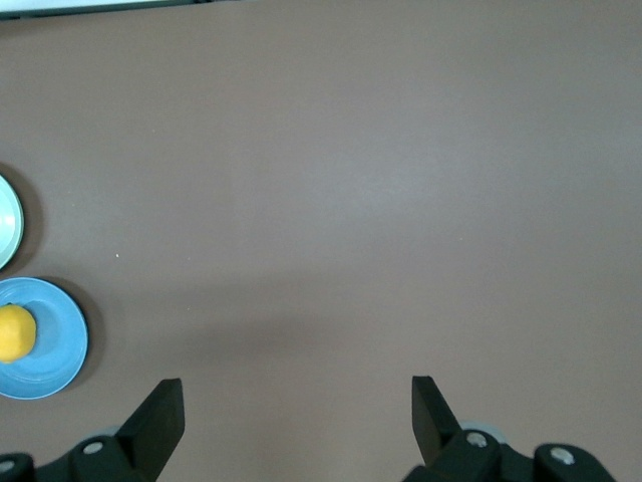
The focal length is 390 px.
the blue plate @ (55, 340) range from camera: 0.634 m.
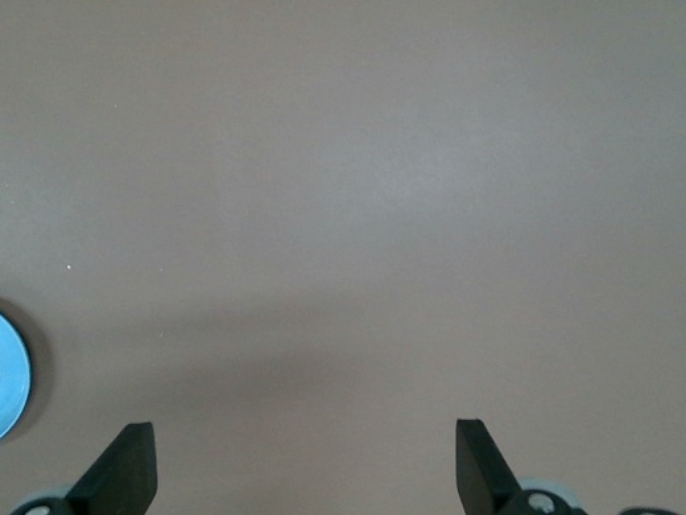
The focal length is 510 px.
point (202, 36) range from camera: 0.619 m.
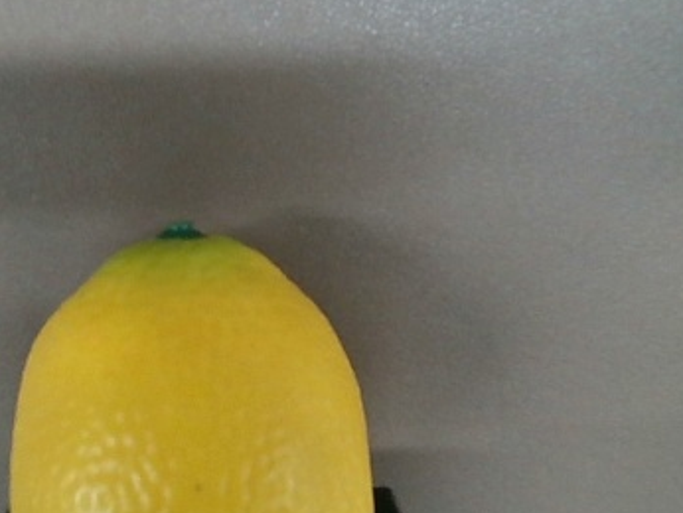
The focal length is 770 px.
the yellow lemon @ (192, 456) range from camera: 0.104 m.
